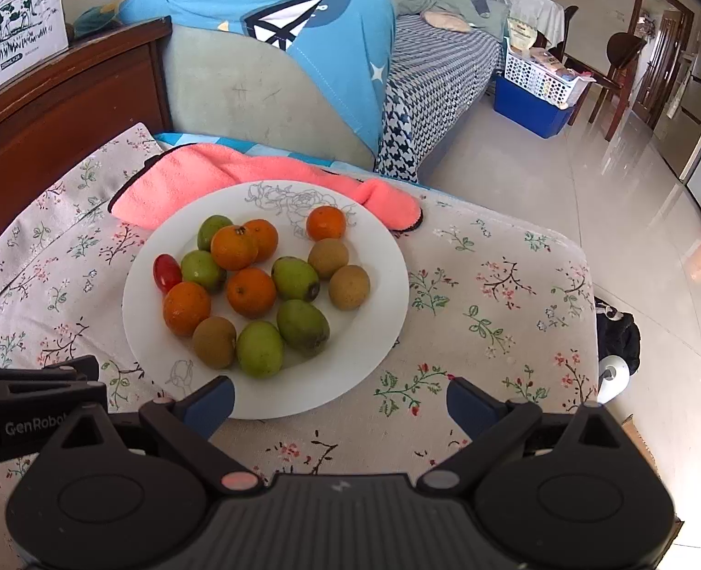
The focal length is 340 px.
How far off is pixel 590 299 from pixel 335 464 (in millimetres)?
286

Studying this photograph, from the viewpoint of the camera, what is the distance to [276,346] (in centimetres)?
18.6

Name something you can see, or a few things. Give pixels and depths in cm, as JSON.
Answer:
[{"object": "blue cushion", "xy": [326, 51], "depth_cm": 28.7}, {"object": "white plate", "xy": [368, 359], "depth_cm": 20.1}, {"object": "green fruit", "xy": [201, 270], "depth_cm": 21.2}, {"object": "red cherry tomato", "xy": [166, 272], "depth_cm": 21.5}, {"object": "pink towel", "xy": [198, 184], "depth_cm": 28.9}]

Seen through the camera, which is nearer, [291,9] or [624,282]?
[291,9]

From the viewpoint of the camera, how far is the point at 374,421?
0.623 feet

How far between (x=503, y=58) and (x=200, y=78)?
156.1 centimetres

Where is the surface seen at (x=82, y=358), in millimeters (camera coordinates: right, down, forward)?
(-142, 37, 138)

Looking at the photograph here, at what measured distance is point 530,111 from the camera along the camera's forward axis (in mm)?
1323

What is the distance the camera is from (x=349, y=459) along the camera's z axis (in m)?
0.173

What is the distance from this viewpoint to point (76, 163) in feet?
0.994

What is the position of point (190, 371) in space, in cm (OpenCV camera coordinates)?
(-9.6, 5.1, 18.6)

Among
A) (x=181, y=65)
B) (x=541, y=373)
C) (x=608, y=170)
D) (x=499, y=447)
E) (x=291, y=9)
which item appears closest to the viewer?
(x=499, y=447)

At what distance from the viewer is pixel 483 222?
1.062 feet

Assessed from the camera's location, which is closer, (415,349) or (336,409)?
(336,409)

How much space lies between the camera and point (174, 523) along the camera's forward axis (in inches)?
1.53

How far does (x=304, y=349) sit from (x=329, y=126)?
0.268 m

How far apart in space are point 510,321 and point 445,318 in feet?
0.184

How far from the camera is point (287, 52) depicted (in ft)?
0.975
